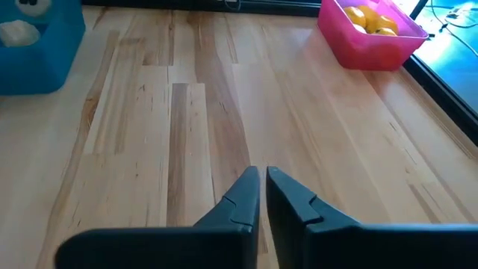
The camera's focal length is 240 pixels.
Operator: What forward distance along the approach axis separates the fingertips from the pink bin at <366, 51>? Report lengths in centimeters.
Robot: around 30.9 cm
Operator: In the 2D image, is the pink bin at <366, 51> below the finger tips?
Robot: no
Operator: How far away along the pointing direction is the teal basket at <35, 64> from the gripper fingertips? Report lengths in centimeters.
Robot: around 17.5 cm
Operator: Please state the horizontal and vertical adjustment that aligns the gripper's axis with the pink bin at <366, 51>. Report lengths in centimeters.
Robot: right by 18.2 cm / up by 4.5 cm
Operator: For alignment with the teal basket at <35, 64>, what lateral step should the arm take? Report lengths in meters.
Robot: left by 0.238 m
